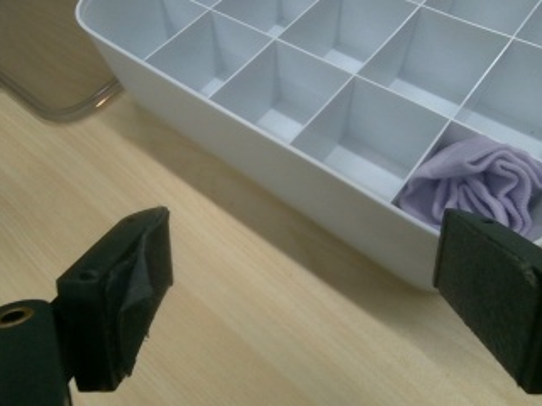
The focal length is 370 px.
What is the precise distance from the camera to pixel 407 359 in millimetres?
194

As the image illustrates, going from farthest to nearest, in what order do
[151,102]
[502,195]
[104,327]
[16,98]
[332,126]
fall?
[16,98]
[151,102]
[332,126]
[502,195]
[104,327]

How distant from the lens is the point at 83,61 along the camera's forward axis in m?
0.336

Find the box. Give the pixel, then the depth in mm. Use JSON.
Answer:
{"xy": [266, 170], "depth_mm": 211}

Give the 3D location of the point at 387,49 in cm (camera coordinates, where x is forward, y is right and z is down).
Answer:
(23.8, 7.5, -9.9)

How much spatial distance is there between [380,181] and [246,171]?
0.088 metres

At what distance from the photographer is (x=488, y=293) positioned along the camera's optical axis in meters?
0.079

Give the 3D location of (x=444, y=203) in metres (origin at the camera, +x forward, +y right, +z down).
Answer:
(0.180, 0.085, 0.000)

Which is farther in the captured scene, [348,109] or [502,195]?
[348,109]

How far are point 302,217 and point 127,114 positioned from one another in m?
0.171

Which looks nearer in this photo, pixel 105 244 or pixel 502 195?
pixel 105 244

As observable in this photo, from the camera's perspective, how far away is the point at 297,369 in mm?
197

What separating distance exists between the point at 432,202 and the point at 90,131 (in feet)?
0.846

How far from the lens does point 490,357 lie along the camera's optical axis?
0.191 meters

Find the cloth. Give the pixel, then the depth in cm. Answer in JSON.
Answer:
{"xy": [478, 181], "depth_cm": 17.5}

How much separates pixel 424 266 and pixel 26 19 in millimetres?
442

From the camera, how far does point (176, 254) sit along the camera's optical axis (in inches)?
9.28

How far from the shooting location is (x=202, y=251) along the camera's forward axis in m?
0.235

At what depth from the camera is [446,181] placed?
0.591ft
